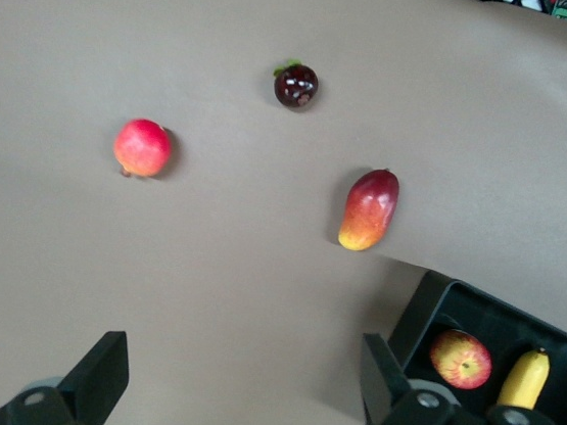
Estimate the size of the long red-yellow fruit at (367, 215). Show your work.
True span: about 11.5 cm
Edge pixels: (359, 249), (379, 169)
Span in pixels = sqrt((379 - 359)^2 + (249 - 169)^2) = 82 px
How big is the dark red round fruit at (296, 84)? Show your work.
True span: about 5.9 cm
Edge pixels: (278, 97), (314, 73)
Span in pixels = sqrt((314 - 278)^2 + (97 - 73)^2) = 43 px
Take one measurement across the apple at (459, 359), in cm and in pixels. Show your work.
True span: about 7.0 cm
Edge pixels: (442, 377), (478, 341)
Span in pixels = sqrt((478 - 442)^2 + (377 - 341)^2) = 51 px
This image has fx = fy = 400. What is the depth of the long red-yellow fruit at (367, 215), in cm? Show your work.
Distance from the camera = focal length * true span / span in pixels = 400 * 11.5 / 82 = 56.1 cm
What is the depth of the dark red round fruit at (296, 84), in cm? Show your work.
Distance from the camera = focal length * true span / span in pixels = 400 * 5.9 / 43 = 54.9 cm
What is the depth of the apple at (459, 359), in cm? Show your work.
Distance from the camera = focal length * true span / span in pixels = 400 * 7.0 / 51 = 54.9 cm
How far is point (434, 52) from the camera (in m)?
0.568
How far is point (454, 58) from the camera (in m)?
0.567
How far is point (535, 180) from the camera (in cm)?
57.3
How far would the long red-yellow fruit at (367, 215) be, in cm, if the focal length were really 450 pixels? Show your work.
Distance from the camera = focal length * true span / span in pixels = 450 * 11.5 / 82 = 63.1 cm
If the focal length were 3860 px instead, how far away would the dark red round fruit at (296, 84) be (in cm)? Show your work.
Distance from the camera = focal length * true span / span in pixels = 3860 * 5.9 / 43 = 529.6 cm
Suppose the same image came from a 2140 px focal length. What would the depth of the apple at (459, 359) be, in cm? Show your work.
Distance from the camera = focal length * true span / span in pixels = 2140 * 7.0 / 51 = 293.7 cm
